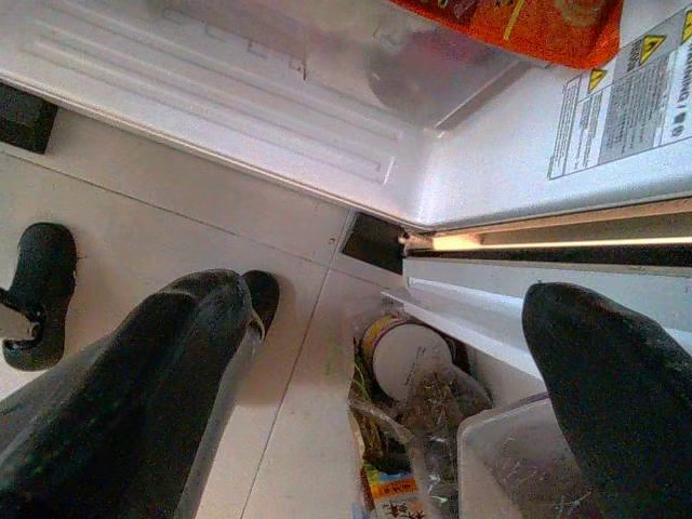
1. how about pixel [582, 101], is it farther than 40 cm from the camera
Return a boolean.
false
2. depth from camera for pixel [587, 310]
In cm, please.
8.2 cm, roughly.
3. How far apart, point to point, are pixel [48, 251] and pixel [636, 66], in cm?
I'd say 67.2 cm.
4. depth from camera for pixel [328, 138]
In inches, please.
The camera is 21.5 in from pixel [328, 138].
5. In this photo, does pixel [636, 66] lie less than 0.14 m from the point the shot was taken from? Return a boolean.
false
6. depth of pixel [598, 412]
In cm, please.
That's 7.8 cm.
